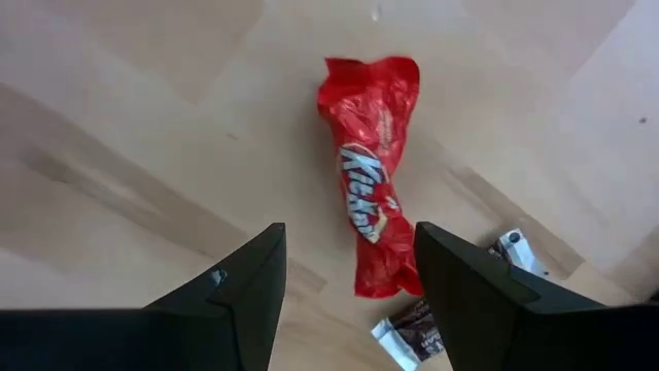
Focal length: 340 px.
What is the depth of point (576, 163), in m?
0.146
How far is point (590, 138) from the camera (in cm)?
14.4
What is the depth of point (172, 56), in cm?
11.8
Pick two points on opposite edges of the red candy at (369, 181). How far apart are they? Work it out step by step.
Physical size ≈ 8.3 cm
Opposite edges: (367, 63), (371, 298)
Size in pixels = sqrt((371 - 367)^2 + (298 - 63)^2) = 235 px
